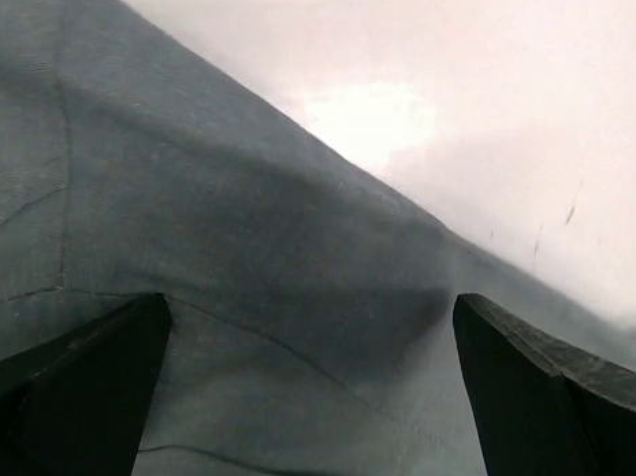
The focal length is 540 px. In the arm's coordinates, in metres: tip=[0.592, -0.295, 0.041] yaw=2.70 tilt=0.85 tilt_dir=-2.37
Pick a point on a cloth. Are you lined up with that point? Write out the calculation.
Cloth: at (81, 168)
Spot straight below the gripper: (293, 293)
Gap right in the image ~ -0.056 m
Gap up in the image ~ 0.037 m
Image right, in the arm's axes = (cos(yaw), sin(yaw)) = (cos(2.70), sin(2.70)) = (-0.904, 0.427)
Image up, in the arm's axes = (-sin(yaw), cos(yaw)) = (-0.427, -0.904)
Move = gap right * image right + gap up * image up = -0.056 * (-0.904, 0.427) + 0.037 * (-0.427, -0.904) = (0.035, -0.057) m
Goal = tip + move = (0.592, -0.295) + (0.035, -0.057) = (0.627, -0.352) m
Length of the move = sqrt(0.035**2 + (-0.057)**2) = 0.067 m
Lined up (within 0.02 m)? 0.067 >= 0.02, so no
